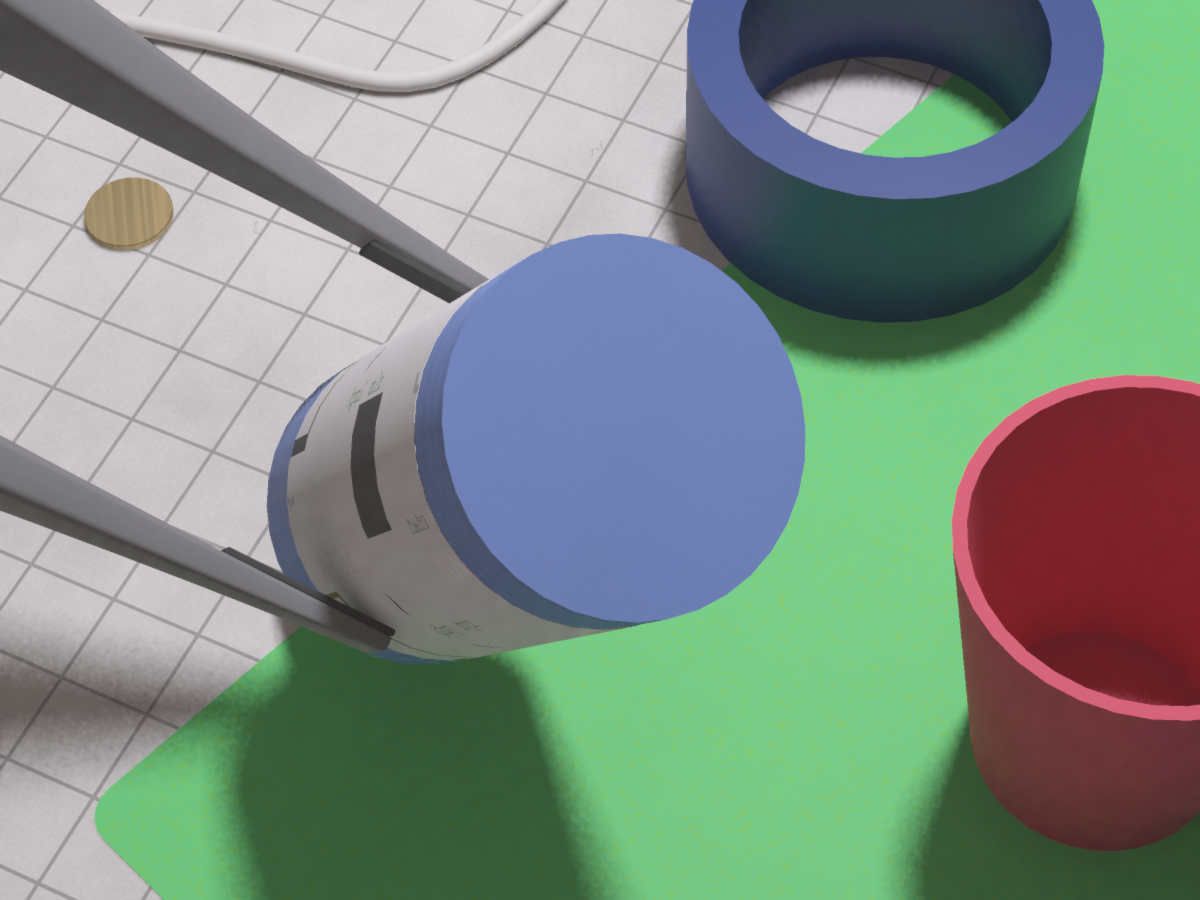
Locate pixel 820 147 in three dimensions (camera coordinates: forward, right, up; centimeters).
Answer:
(59.9, 5.2, 7.1)

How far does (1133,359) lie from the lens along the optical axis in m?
0.622

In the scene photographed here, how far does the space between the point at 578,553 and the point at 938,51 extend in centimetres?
29.5

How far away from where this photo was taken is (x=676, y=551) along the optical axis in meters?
0.425

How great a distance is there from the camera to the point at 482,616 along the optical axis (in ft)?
1.465

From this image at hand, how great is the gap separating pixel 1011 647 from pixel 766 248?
169 millimetres

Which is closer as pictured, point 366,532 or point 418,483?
point 418,483

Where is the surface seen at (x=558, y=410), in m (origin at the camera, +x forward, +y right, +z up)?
(0.421, -0.007, 0.007)

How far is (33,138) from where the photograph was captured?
0.669m

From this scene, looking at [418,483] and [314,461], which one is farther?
[314,461]

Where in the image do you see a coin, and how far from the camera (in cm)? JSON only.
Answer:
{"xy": [128, 213], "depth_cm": 65.2}

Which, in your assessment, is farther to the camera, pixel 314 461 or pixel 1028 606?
pixel 1028 606

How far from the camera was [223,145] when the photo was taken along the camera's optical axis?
1.585 ft

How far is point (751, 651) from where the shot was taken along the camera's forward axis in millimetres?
579

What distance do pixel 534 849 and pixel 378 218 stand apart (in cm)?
14.7

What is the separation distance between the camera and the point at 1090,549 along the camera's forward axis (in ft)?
1.816

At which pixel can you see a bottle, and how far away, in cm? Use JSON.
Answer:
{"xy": [547, 456], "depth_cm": 41.9}

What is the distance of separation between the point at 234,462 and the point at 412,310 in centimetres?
6.1

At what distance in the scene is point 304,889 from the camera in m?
0.548
